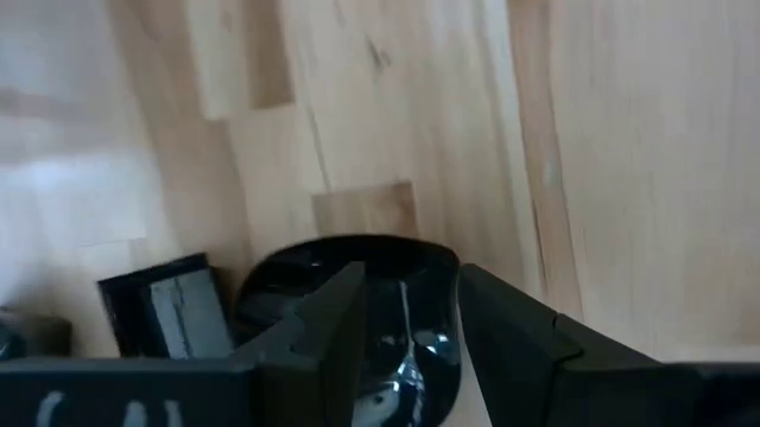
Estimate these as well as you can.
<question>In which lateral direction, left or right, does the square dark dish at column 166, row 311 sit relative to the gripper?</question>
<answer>left</answer>
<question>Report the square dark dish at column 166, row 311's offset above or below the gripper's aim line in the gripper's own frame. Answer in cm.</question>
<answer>down 4.5 centimeters</answer>
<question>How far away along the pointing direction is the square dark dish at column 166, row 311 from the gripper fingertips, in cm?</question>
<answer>5.2 centimeters</answer>
